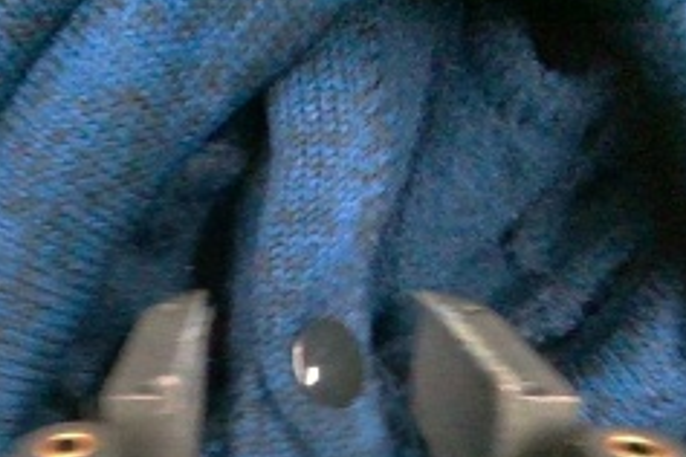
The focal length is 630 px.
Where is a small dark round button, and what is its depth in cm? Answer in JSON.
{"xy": [328, 362], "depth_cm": 9.4}
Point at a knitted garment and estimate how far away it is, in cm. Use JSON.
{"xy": [41, 140], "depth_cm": 9.1}
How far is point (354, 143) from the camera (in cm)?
9.9
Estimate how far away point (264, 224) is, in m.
0.096
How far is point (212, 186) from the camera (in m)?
0.094
